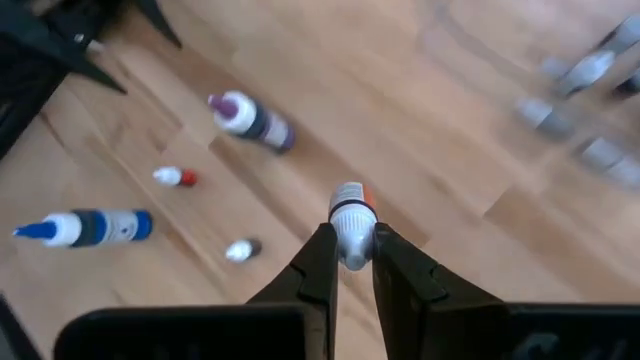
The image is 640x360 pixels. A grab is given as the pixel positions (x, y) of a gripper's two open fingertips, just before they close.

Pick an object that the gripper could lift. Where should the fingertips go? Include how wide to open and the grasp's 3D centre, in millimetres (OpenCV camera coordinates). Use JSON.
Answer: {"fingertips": [[228, 147], [260, 90]], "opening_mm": 52, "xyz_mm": [-64, -48, 253]}

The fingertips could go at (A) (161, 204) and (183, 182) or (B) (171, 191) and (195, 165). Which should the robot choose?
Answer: B

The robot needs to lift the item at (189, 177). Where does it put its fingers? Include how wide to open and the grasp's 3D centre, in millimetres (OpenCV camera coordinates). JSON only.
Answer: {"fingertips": [[180, 196], [186, 160]], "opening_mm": 38, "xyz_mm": [-149, -3, 336]}

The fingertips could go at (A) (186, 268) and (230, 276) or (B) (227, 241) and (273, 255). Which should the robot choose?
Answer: B

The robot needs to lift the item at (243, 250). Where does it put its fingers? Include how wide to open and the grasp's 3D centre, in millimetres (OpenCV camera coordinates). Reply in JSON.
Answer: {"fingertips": [[224, 249], [275, 247]], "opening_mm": 54, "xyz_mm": [-73, 65, 311]}

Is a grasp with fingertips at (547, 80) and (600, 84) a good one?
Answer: Yes

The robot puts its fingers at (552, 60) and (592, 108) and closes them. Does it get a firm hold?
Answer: Yes

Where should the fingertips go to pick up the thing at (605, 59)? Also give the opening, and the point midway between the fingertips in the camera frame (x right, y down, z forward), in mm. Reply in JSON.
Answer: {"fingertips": [[558, 63], [594, 98]], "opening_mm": 39, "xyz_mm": [203, -82, 260]}

